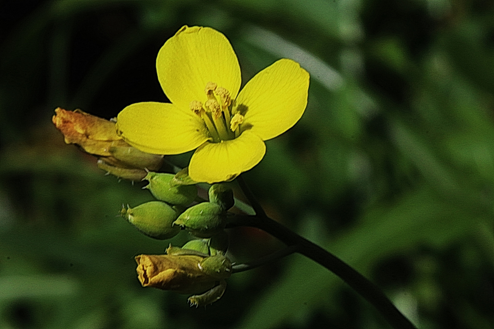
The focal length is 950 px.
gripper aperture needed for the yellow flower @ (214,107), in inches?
0.8 in

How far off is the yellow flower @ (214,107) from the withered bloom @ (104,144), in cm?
1.3 cm

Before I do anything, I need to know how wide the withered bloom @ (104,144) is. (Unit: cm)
0.5 cm

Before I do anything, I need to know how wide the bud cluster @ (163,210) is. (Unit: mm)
16 mm

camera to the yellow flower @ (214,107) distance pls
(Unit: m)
0.102 m

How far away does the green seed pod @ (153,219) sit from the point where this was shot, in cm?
9.8 cm

